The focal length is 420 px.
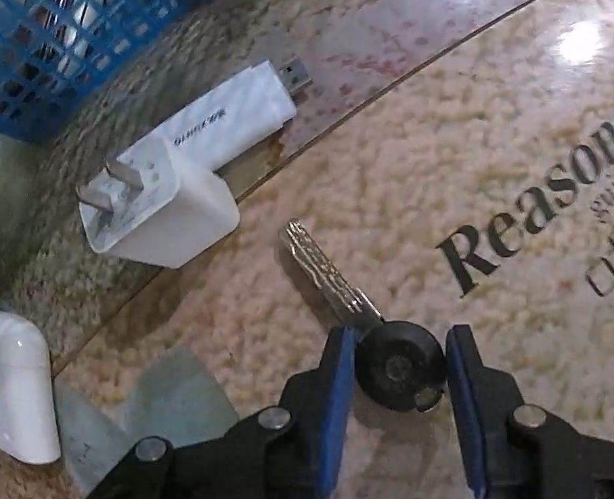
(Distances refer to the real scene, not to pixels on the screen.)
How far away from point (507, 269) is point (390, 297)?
0.144ft

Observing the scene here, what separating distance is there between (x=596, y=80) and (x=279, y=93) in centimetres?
13.5

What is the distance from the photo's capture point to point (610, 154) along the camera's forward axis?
132 millimetres

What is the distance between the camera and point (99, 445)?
167 mm

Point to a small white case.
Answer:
(15, 382)

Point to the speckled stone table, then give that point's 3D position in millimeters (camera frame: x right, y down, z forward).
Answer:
[533,152], at (86, -38, 140)

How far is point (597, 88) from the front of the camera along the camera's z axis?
0.445 feet

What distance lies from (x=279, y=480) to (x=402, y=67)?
0.153 meters

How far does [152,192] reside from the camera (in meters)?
0.117

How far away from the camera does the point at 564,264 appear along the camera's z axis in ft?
0.434

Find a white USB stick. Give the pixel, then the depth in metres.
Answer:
(225, 124), 0.157 metres

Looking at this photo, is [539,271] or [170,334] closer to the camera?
[539,271]

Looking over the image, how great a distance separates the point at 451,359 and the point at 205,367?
3.86 inches

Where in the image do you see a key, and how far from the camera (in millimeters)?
[398, 361], 123 millimeters

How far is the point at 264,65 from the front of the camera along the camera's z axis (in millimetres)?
158

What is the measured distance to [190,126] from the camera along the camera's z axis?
160 millimetres

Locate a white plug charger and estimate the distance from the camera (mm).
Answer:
(161, 212), 118 mm

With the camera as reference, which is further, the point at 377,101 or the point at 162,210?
the point at 377,101

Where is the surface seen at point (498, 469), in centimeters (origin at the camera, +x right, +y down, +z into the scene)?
(3.2, 4.0, 6.0)

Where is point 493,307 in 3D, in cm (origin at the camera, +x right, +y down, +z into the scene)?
(6.6, 2.2, 13.7)

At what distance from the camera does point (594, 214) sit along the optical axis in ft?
0.431
